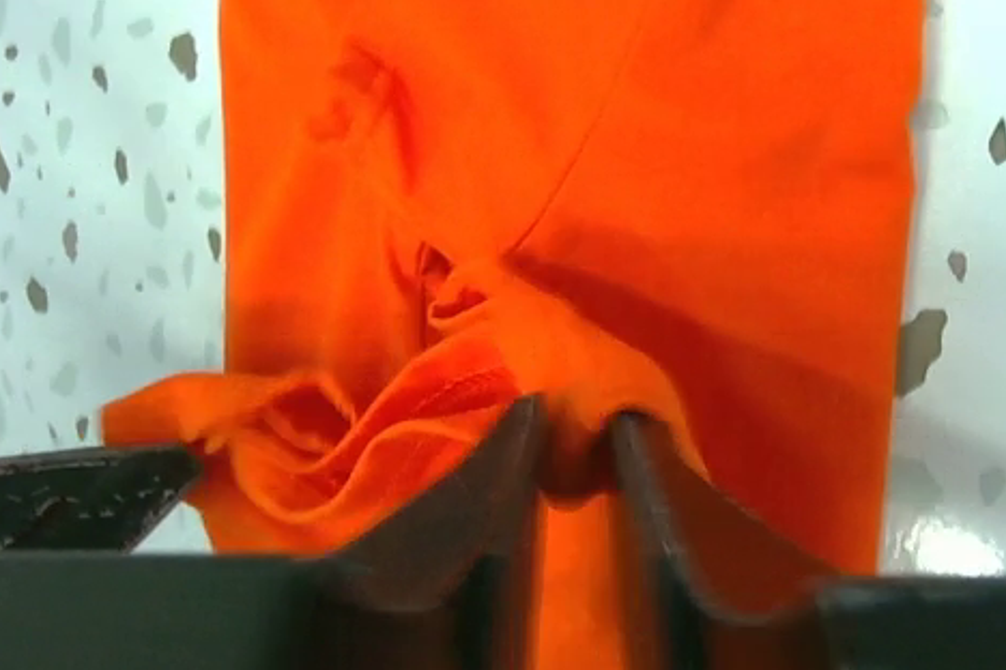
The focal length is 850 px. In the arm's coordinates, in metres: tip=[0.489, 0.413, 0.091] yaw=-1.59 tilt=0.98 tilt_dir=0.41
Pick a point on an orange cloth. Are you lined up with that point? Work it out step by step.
Orange cloth: at (572, 48)
Going straight down, the gripper lands at: (581, 414)
Error right in the picture ≈ -0.032 m
Error up in the picture ≈ 0.081 m
Picture right, in the arm's axes = (cos(yaw), sin(yaw)) = (cos(-1.59), sin(-1.59)) = (-0.019, -1.000)
Picture up, in the arm's axes = (-sin(yaw), cos(yaw)) = (1.000, -0.019)
Move = error right · picture right + error up · picture up = -0.032 · (-0.019, -1.000) + 0.081 · (1.000, -0.019) = (0.082, 0.030) m
New position = tip + move = (0.489, 0.413) + (0.082, 0.030) = (0.571, 0.443) m
Length of the move = √(0.082² + 0.030²) = 0.087 m
Lined up (within 0.02 m)? 0.087 ≥ 0.02, so no
